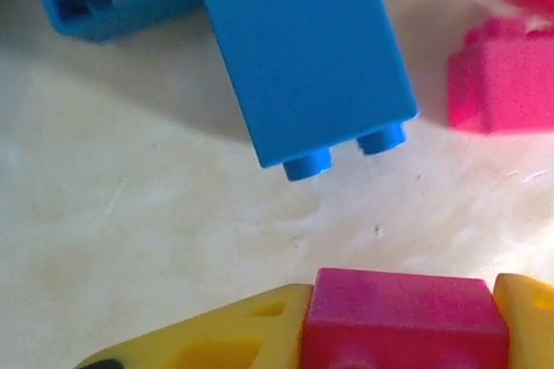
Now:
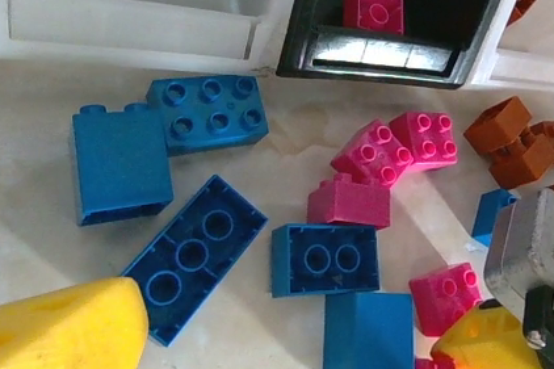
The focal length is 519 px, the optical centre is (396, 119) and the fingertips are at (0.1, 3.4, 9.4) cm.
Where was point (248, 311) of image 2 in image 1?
[82, 82]
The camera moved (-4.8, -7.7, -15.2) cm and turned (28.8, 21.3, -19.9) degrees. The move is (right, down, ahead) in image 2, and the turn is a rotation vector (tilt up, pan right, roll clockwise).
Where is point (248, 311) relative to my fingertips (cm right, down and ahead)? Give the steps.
Match in image 1: (82, 82)
Lens distortion: small
With the camera's turn undone = (82, 82) rotated by (-28.8, -21.3, 19.9) degrees = (-305, 189)
Shift in x = -305 - 248 = -553 px
Pixels from centre = -305 - 396 = -701 px
Depth = (focal length * move right - pixels from centre * move ahead) / shift = (519 * (-4.8) - (-701) * (-15.2)) / (-553) = (-2491.2 - 10655.2) / (-553) = -13146.4 / (-553) = 23.8 cm
Right of the camera = (x - centre x) * depth / focal length = (248 - 396) * 23.8 / 519 = -6.8 cm
Down from the camera = (y - centre y) * depth / focal length = (311 - 119) * 23.8 / 519 = 8.8 cm
Offset = (right, down, depth) - fingertips = (-6.8, 8.8, 23.8) - (0.1, 3.4, 9.4) = (-6.9, 5.4, 14.4) cm
Between the fingers? no
